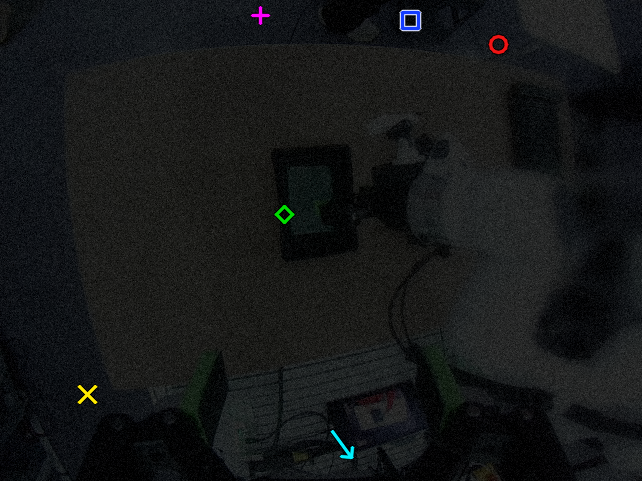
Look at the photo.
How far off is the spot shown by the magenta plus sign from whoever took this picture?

~1.34 m

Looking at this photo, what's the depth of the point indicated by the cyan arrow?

~0.90 m

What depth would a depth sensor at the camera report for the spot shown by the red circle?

~1.73 m

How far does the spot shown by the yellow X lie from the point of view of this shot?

~1.38 m

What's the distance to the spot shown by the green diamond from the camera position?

~0.61 m

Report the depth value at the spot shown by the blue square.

~1.41 m

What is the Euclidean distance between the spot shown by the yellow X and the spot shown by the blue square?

~2.33 m

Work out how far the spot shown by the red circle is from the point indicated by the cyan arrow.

~2.19 m

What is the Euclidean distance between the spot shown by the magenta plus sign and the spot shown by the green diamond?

~1.22 m

